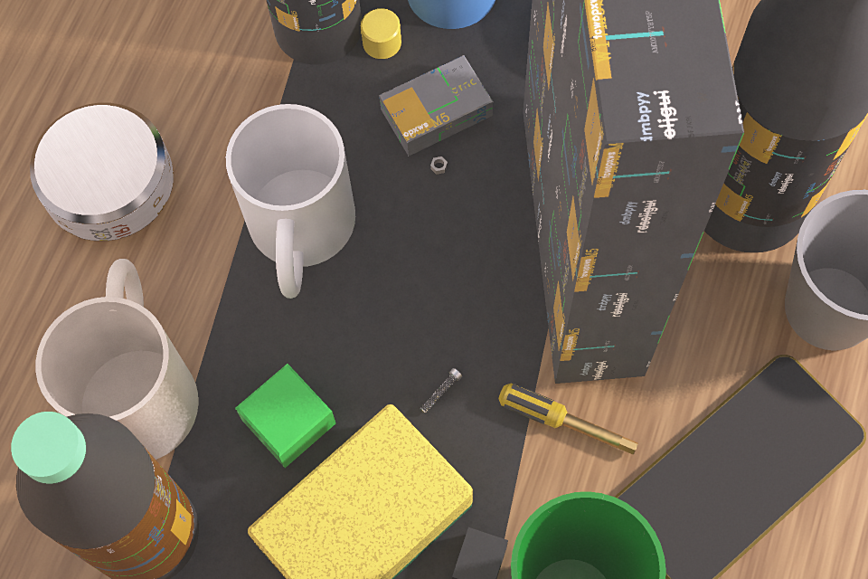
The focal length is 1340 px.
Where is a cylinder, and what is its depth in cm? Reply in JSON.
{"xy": [381, 33], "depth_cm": 87.9}
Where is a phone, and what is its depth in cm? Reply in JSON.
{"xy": [743, 469], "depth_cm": 78.3}
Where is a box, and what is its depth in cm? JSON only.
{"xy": [436, 105], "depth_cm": 86.2}
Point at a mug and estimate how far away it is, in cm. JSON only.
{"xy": [118, 365], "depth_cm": 81.9}
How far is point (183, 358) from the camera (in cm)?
82.4
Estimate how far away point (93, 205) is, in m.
0.825
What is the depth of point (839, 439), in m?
0.788
